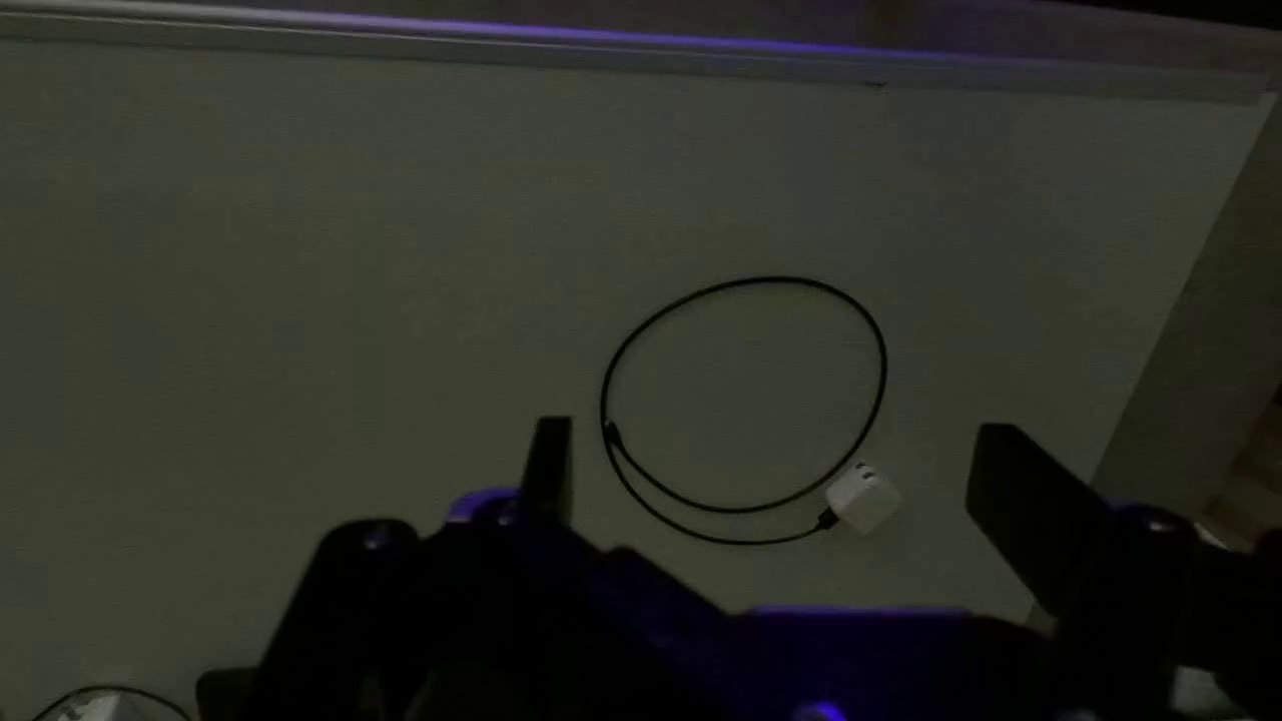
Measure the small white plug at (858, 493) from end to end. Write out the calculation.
Real size ~ 4.7 cm
Edges: (842, 474), (881, 521)
Size in pixels = sqrt((881 - 842)**2 + (521 - 474)**2) = 61 px
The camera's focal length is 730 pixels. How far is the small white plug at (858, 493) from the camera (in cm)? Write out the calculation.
Distance from the camera = focal length * real size / size in pixels = 730 * 4.7 / 61 = 56.2 cm
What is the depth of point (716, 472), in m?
0.577
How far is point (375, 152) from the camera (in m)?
0.418
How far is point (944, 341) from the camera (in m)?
0.557
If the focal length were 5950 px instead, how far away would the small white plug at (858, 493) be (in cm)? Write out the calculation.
Distance from the camera = focal length * real size / size in pixels = 5950 * 4.7 / 61 = 458.4 cm
